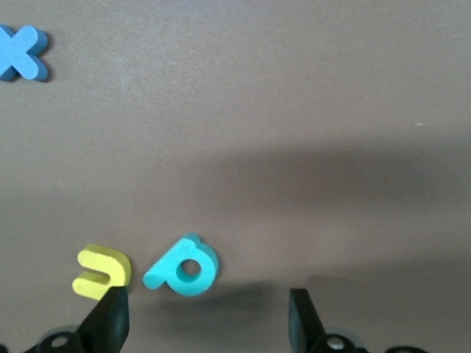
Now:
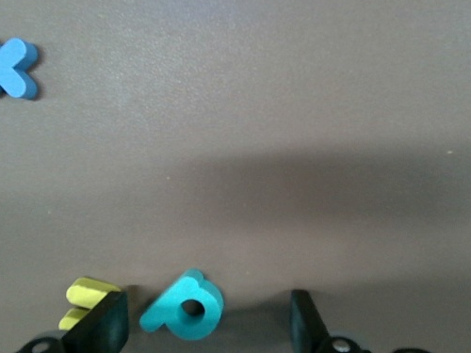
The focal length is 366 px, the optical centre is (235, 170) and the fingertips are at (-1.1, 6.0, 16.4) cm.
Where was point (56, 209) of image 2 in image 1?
[66, 181]
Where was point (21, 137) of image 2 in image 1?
[34, 116]
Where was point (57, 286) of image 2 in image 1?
[69, 252]
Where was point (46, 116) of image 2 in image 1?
[56, 96]
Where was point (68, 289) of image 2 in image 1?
[79, 253]
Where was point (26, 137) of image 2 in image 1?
[39, 116]
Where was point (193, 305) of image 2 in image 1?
[191, 264]
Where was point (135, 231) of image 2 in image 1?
[138, 199]
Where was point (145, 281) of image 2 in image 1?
[148, 245]
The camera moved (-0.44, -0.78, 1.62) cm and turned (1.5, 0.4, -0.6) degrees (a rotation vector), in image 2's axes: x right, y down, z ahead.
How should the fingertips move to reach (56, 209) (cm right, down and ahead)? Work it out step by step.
Same point in image 1: (66, 181)
Lens distortion: small
Without the rotation = (66, 181) rotated by (-1.5, -0.4, 0.6) degrees = (63, 189)
Parallax in y = 189 - 209 = -20 px
Pixels from centre = 189 - 170 = 19 px
Depth = (focal length · move down - pixels from centre · move ahead) / parallax = (366 · (-0.78) - 19 · 1.62) / (-20) = (-285.48 - 30.78) / (-20) = -316.26 / (-20) = 15.8 cm
Right of the camera = (x - centre x) · depth / focal length = (56 - 235) · 15.8 / 366 = -7.7 cm
Down from the camera = (y - centre y) · depth / focal length = (209 - 170) · 15.8 / 366 = 1.7 cm
From the fingertips = (right, down, depth) - fingertips = (-7.7, 1.7, 15.8) - (-1.1, 6.0, 16.4) = (-6.6, -4.3, -0.6) cm
Between the fingers? no
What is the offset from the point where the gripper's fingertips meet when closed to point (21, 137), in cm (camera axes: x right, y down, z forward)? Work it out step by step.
Same point in image 1: (34, 116)
Lens distortion: small
Without the rotation = (34, 116) rotated by (-1.5, -0.4, 0.6) degrees = (32, 123)
Parallax in y = 123 - 137 = -14 px
Pixels from centre = 123 - 170 = -47 px
Depth = (focal length · move down - pixels from centre · move ahead) / parallax = (366 · (-0.78) - (-47) · 1.62) / (-14) = (-285.48 - (-76.14)) / (-14) = -209.34 / (-14) = 15.0 cm
Right of the camera = (x - centre x) · depth / focal length = (21 - 235) · 15.0 / 366 = -8.8 cm
Down from the camera = (y - centre y) · depth / focal length = (137 - 170) · 15.0 / 366 = -1.4 cm
From the fingertips = (right, down, depth) - fingertips = (-8.8, -1.4, 15.0) - (-1.1, 6.0, 16.4) = (-7.7, -7.4, -1.4) cm
Between the fingers? no
